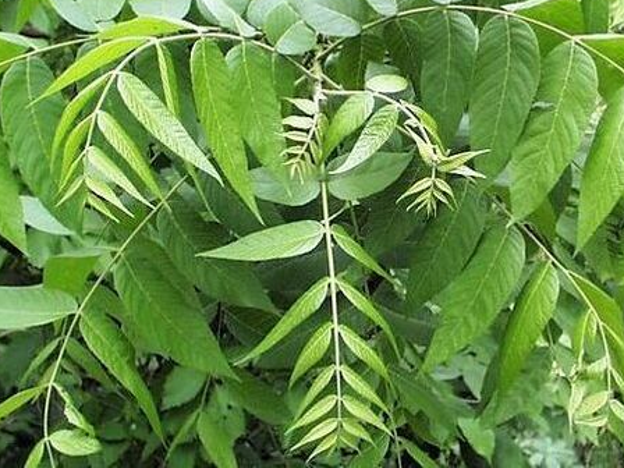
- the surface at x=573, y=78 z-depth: 92.1 centimetres.
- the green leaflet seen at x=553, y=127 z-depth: 91.0 centimetres.
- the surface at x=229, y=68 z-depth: 91.1 centimetres.
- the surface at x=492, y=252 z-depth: 94.6 centimetres.
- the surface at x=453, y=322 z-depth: 92.6 centimetres.
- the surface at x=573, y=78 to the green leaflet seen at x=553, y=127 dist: 3.1 centimetres.
